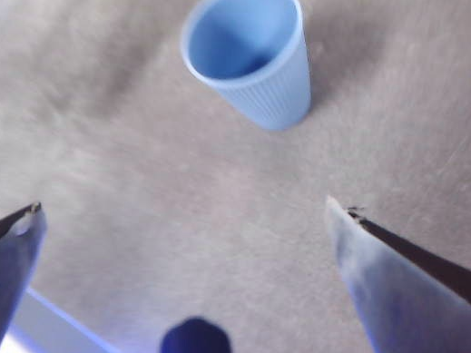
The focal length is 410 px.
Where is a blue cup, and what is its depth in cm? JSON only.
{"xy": [243, 43], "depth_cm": 32.8}
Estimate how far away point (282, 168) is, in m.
0.33
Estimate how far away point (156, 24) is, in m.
0.46
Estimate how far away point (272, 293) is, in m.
0.30
